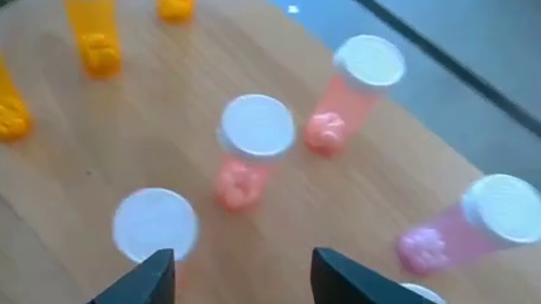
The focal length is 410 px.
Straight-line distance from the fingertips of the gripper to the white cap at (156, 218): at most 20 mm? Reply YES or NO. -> NO.
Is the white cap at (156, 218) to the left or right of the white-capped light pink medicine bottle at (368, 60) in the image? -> Left.
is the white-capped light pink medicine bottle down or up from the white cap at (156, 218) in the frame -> Up.
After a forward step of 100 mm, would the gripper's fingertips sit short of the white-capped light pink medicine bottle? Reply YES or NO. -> NO.
